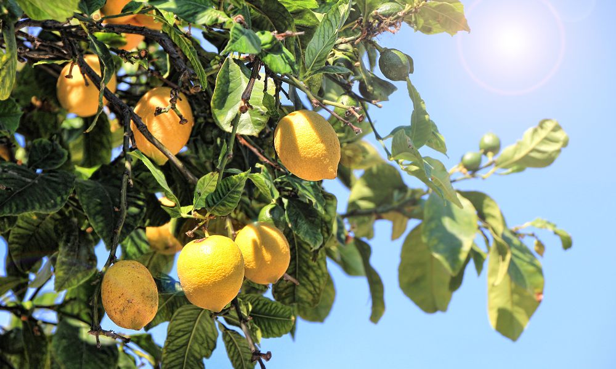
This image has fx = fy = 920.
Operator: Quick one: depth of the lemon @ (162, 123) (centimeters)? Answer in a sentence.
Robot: The lemon @ (162, 123) lies at roughly 97.7 centimeters from the camera.
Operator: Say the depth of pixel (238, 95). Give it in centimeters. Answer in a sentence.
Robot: From the lens, pixel (238, 95) is about 87.7 centimeters away.
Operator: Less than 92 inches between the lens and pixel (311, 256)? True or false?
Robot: true
